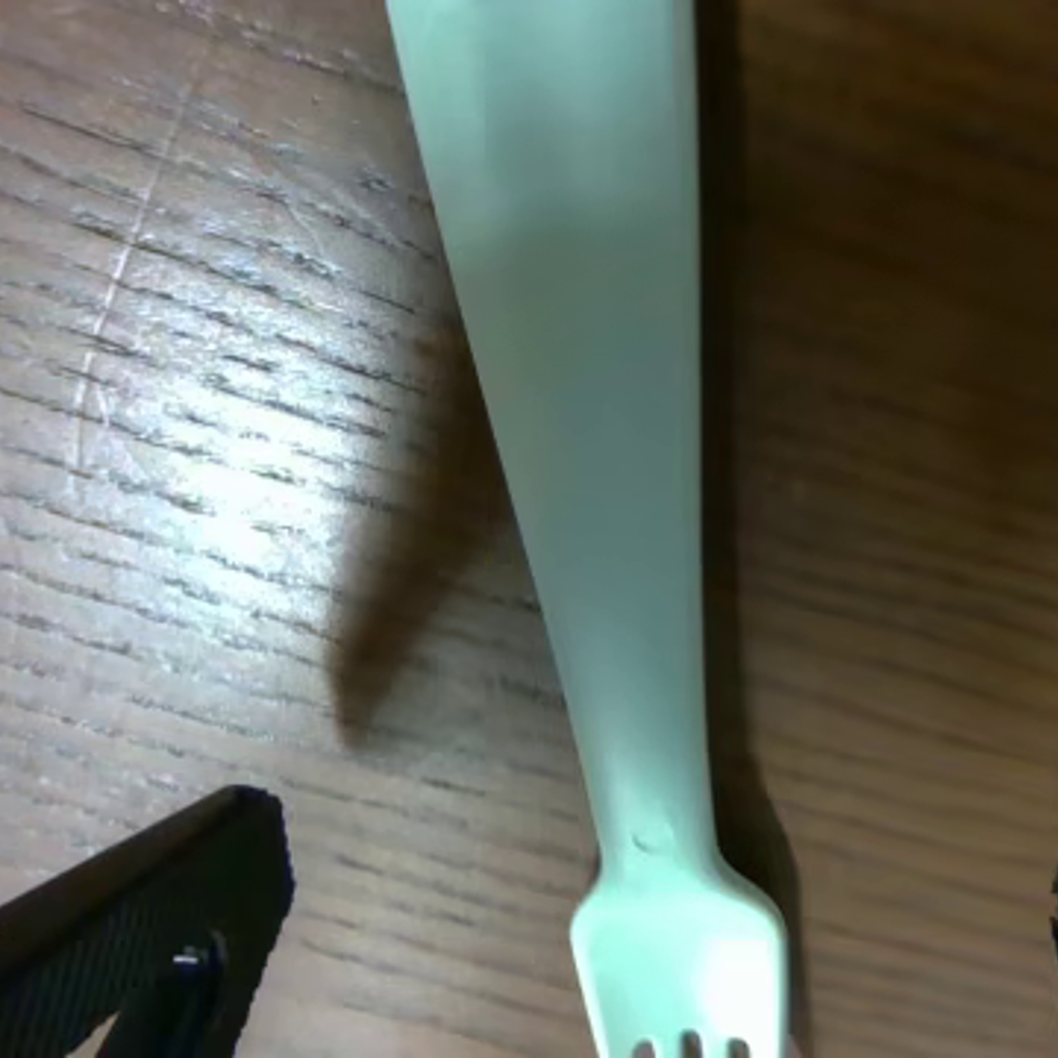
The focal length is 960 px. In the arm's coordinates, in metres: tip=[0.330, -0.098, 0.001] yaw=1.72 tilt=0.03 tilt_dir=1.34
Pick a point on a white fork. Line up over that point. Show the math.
White fork: at (545, 77)
Where the gripper would land: (661, 811)
Error right in the picture: about -0.009 m
Error up in the picture: about 0.072 m
Picture right, in the arm's axes = (cos(yaw), sin(yaw)) = (cos(1.72), sin(1.72)) = (-0.149, 0.989)
Picture up, in the arm's axes = (-sin(yaw), cos(yaw)) = (-0.989, -0.149)
Move = error right * picture right + error up * picture up = -0.009 * (-0.149, 0.989) + 0.072 * (-0.989, -0.149) = (-0.070, -0.020) m
Target = tip + move = (0.330, -0.098) + (-0.070, -0.020) = (0.260, -0.118) m
Distance to move = sqrt((-0.070)^2 + (-0.020)^2) = 0.073 m
Already lined up (within 0.02 m)? 0.073 >= 0.02, so no
